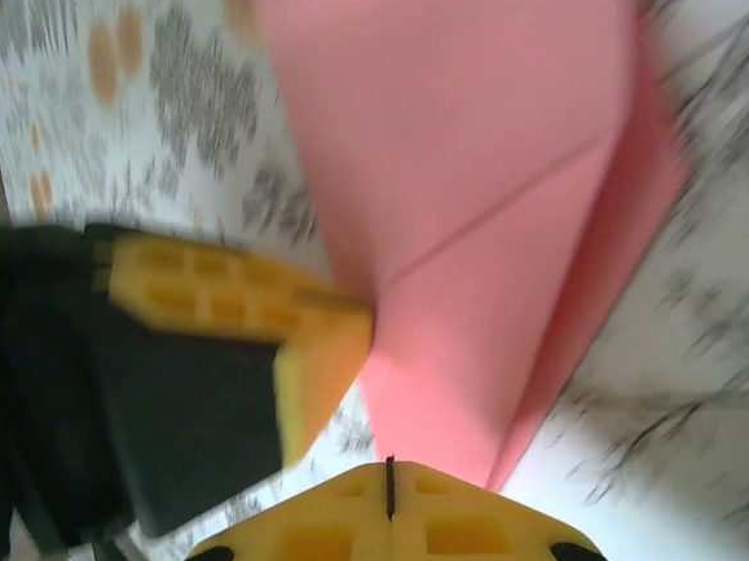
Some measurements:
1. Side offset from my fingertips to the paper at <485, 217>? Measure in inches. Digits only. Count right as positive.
+0.8
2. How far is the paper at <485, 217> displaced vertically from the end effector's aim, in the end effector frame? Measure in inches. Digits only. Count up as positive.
+1.6
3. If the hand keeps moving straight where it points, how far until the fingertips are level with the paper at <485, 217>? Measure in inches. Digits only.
1.3
